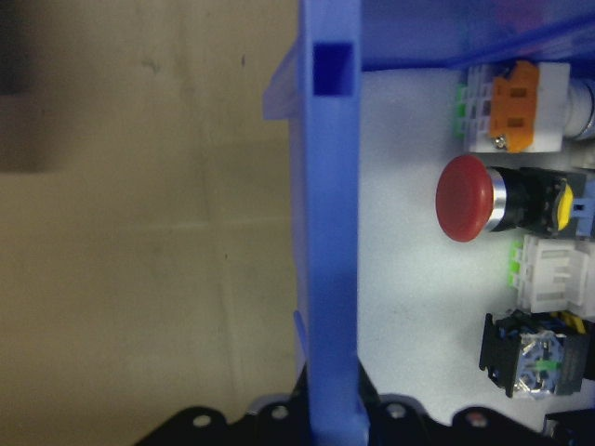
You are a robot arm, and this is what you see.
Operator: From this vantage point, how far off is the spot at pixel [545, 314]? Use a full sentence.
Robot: The camera sees the spot at pixel [545, 314] at a depth of 22.4 cm.
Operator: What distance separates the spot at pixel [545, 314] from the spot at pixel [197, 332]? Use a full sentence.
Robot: Going straight from the spot at pixel [545, 314] to the spot at pixel [197, 332] covers 24.3 cm.
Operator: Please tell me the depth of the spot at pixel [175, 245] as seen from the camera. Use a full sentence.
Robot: The range from the camera to the spot at pixel [175, 245] is 31.9 cm.
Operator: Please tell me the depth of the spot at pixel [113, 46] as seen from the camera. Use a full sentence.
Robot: The spot at pixel [113, 46] lies at roughly 27.9 cm from the camera.
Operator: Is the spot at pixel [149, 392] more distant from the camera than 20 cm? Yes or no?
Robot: Yes.
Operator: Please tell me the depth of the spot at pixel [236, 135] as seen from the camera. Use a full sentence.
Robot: The spot at pixel [236, 135] appears at a camera distance of 29.6 cm.
